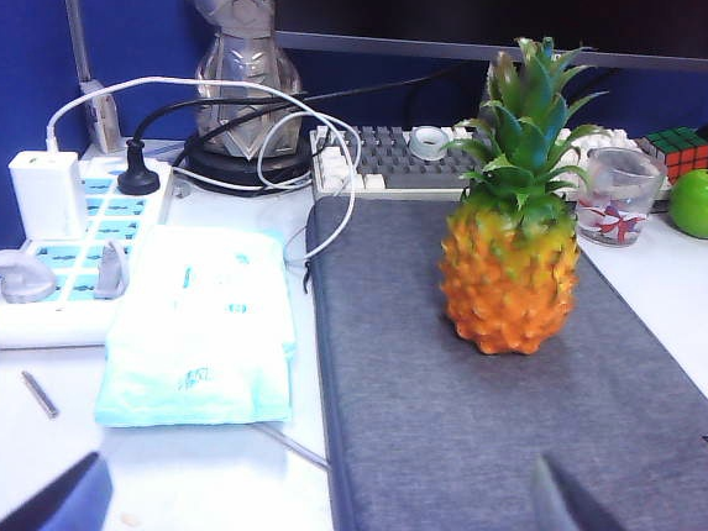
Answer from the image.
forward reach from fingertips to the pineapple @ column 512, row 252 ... 26.0 centimetres
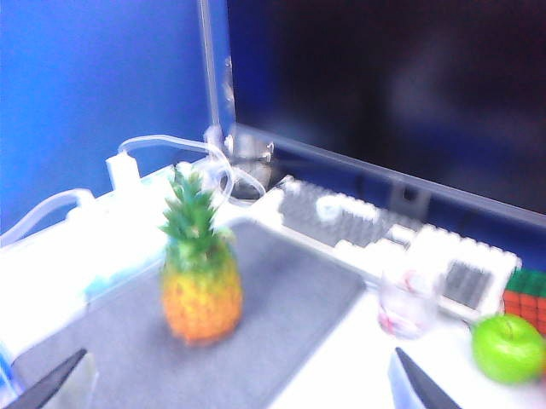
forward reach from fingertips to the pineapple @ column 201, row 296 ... 26.7 centimetres
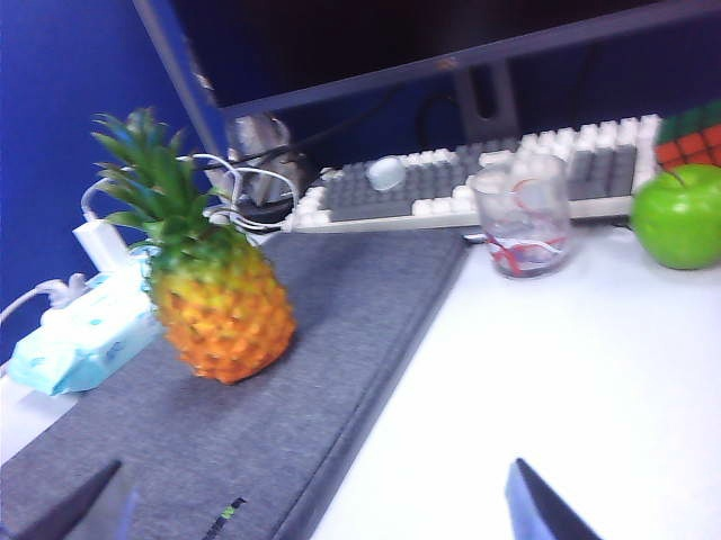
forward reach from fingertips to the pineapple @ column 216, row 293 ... 25.8 centimetres
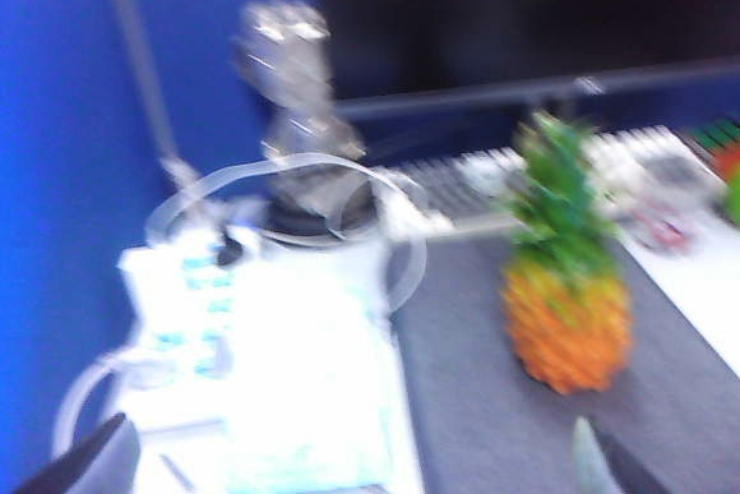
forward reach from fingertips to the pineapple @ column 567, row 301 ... 27.8 centimetres
